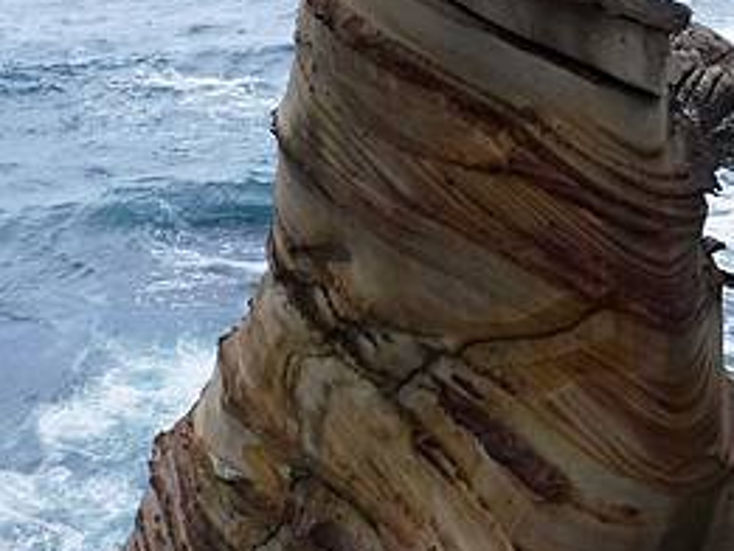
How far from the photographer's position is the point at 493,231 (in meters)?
6.56

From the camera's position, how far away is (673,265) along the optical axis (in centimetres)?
654

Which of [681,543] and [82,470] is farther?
[82,470]

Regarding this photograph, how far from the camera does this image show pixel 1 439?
608 inches

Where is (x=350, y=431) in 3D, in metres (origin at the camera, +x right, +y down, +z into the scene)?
(-0.07, 0.73, 7.08)

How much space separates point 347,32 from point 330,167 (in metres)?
0.66

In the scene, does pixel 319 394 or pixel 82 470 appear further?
pixel 82 470

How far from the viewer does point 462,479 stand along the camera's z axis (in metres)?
6.75

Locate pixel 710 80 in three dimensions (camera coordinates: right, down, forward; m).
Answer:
(5.58, -3.18, 23.71)

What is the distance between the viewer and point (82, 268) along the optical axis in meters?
20.3

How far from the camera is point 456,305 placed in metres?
6.69

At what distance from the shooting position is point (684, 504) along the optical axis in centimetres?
670

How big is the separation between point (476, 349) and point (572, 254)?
0.64m

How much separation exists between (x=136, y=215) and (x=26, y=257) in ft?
6.62

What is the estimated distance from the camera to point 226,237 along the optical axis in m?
21.5

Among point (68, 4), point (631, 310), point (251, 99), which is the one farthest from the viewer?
point (68, 4)

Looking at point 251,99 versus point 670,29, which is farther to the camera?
point 251,99

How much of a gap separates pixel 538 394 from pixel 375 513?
1020 millimetres

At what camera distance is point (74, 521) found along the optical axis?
547 inches

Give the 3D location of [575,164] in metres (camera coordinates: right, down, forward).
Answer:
(0.91, -0.48, 6.42)

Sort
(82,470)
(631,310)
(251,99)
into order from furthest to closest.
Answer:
1. (251,99)
2. (82,470)
3. (631,310)

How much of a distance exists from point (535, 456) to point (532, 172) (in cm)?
126

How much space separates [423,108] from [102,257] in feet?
48.1
